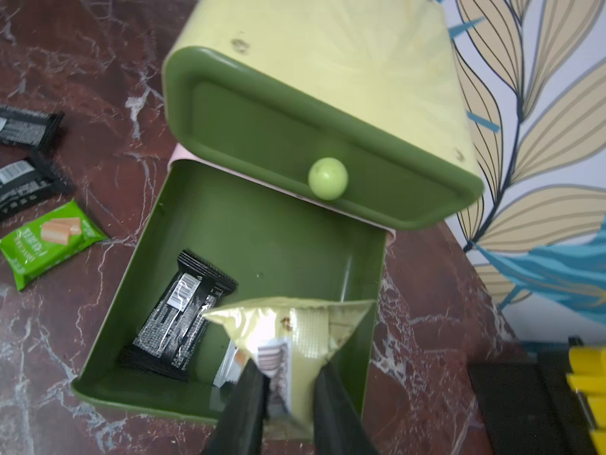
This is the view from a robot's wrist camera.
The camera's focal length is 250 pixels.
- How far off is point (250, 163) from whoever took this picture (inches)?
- I'd estimate 6.5in.
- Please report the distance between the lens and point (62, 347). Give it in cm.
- Looks like 21.6cm.
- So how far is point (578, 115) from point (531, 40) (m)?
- 0.113m or so.
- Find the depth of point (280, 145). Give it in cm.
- Point (280, 145) sits about 14.8cm away.
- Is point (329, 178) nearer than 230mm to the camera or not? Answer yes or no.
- yes
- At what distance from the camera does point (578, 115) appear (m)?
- 0.356m, roughly.
